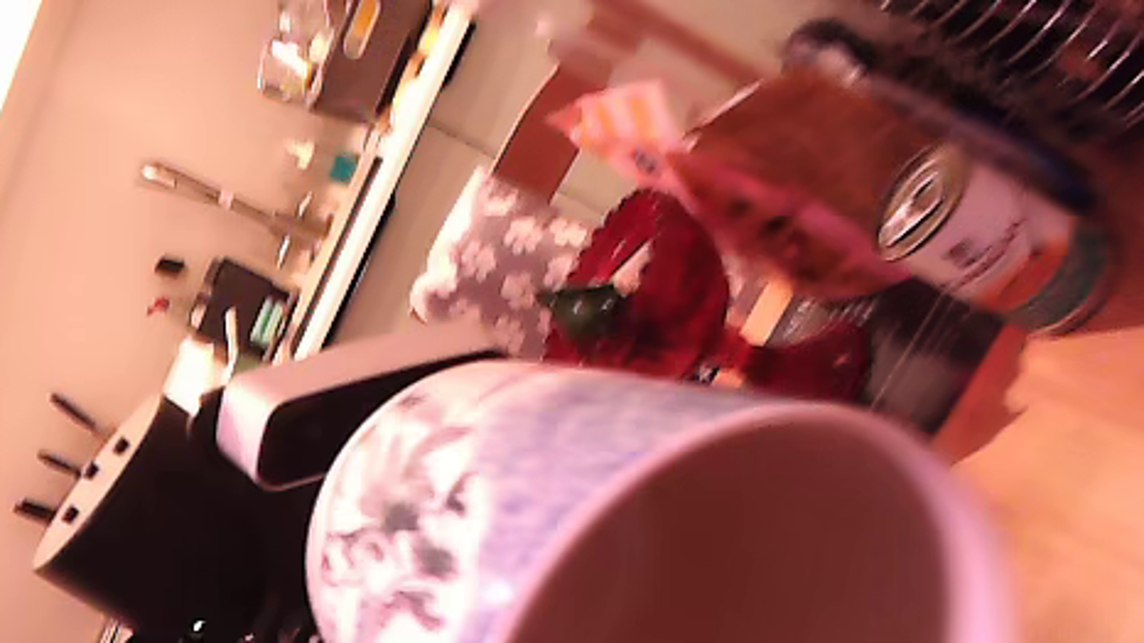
> how long the small tin can in real life
(in inches) Round it. Spell it out.
four inches
> If I'm looking through this camera, how far away is the mug? (in inches) Round it. Spell it out.
seven inches
> I want to know how far the small tin can @ [997, 246] is from the mug @ [769, 577]. (in inches) Round it. Spell it out.
fourteen inches
> What's the camera's distance to the small tin can? (in inches) Round it. Spell it out.
nineteen inches
